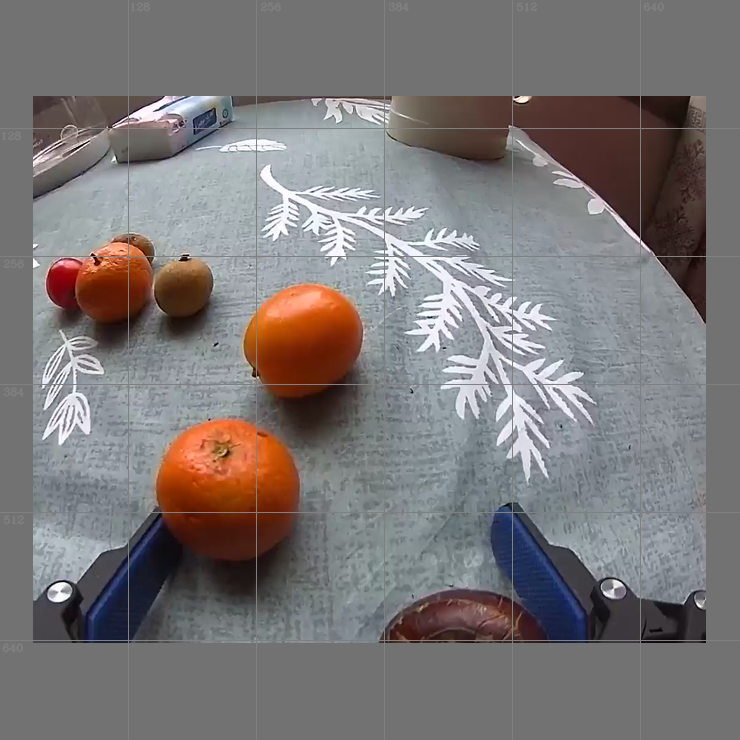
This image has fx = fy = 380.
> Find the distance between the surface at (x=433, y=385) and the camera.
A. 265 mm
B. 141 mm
B.
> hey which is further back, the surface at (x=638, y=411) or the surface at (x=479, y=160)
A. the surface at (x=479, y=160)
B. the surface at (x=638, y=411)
A.
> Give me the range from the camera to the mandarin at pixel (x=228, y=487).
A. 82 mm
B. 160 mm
A.
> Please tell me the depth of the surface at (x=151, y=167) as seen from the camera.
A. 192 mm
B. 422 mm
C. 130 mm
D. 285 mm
D.
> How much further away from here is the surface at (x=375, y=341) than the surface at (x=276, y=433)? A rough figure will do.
26 mm.
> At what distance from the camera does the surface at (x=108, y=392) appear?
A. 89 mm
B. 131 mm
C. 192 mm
B.
